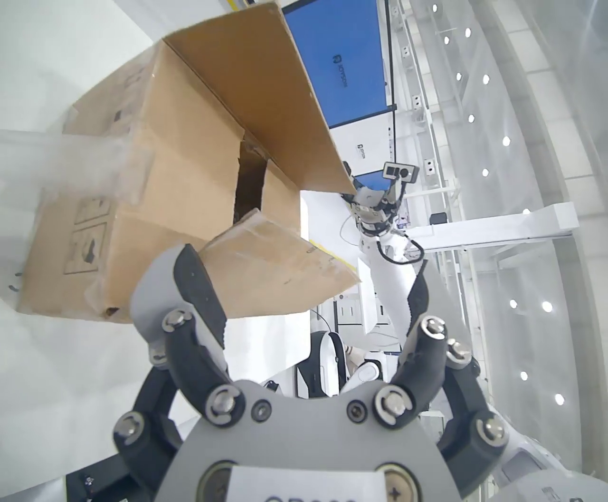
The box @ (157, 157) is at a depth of 0.6 ft.
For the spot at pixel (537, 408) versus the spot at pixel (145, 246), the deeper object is the spot at pixel (537, 408).
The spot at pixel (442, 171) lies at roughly 18.7 ft from the camera.
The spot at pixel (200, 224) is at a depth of 0.7 ft.
